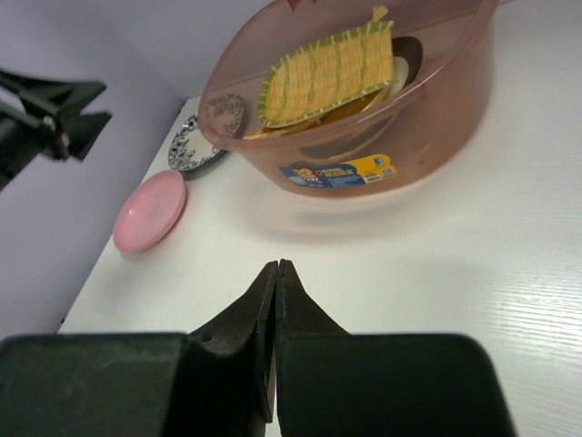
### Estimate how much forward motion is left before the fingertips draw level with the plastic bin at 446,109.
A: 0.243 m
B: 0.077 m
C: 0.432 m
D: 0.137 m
A

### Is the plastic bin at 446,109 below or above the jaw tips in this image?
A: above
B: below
A

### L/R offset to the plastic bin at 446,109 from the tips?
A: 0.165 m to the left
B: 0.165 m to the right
B

